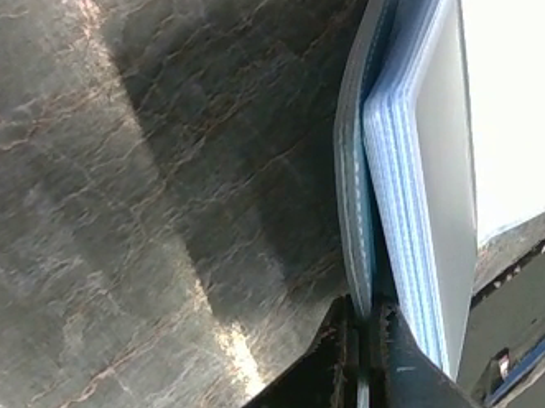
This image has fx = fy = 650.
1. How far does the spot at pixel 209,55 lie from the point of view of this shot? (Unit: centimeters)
Roughly 13.7cm.
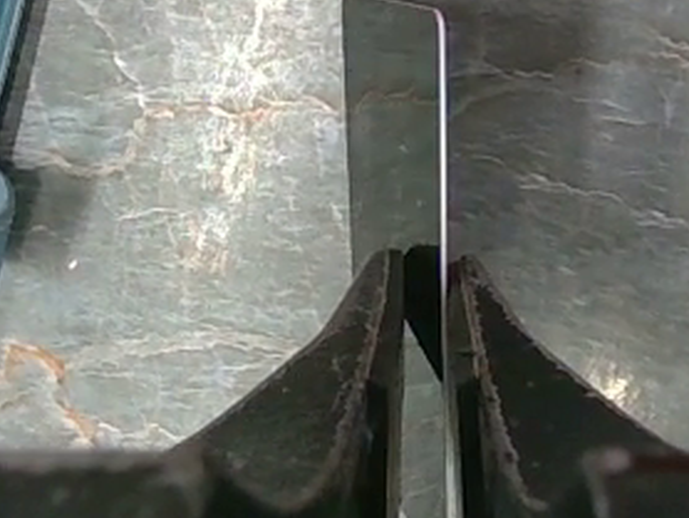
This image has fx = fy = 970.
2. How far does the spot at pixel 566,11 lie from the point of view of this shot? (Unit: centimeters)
Roughly 16.0cm.
